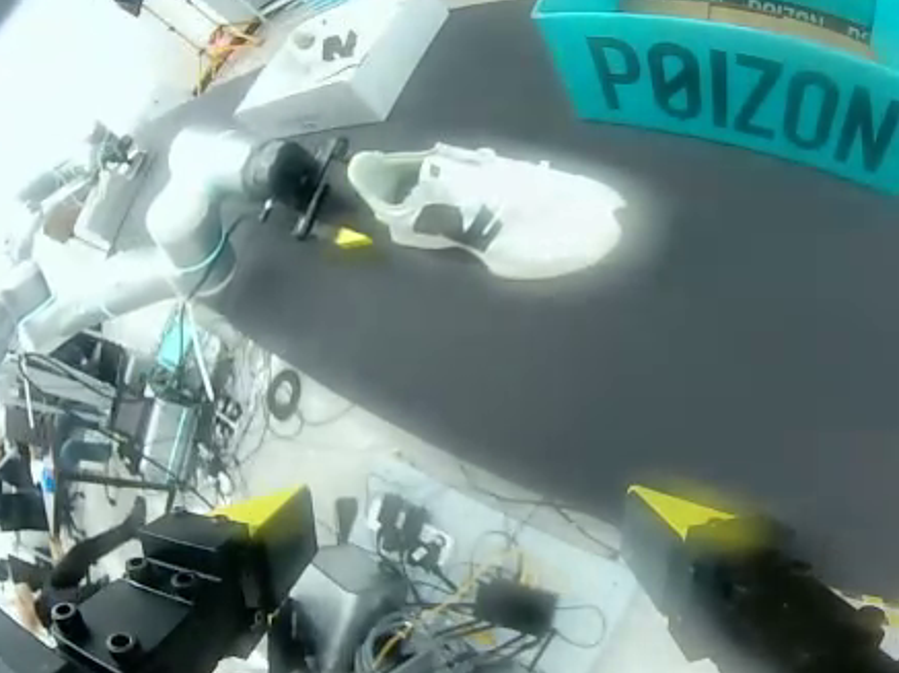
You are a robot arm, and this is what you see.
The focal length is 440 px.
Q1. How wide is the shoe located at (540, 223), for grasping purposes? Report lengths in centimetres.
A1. Approx. 9.9 cm.

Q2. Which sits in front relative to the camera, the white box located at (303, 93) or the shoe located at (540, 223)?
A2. The shoe.

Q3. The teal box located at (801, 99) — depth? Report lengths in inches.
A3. Approx. 10.2 in.

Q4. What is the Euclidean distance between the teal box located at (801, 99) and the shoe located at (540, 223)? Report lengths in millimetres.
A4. Approx. 279 mm.

